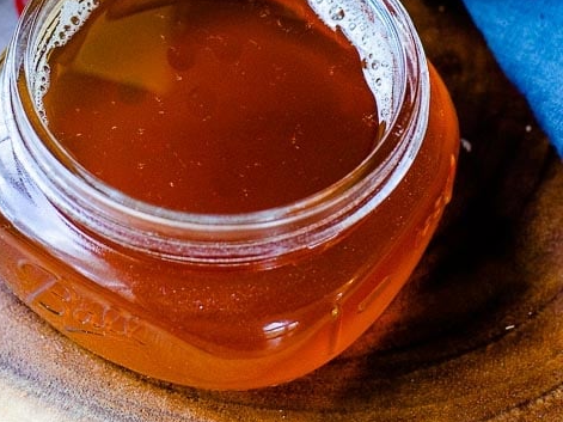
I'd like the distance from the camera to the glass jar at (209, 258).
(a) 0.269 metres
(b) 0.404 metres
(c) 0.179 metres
(b) 0.404 metres

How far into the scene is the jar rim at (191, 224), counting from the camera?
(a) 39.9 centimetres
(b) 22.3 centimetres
(a) 39.9 centimetres

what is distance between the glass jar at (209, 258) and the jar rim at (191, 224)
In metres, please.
0.009 metres

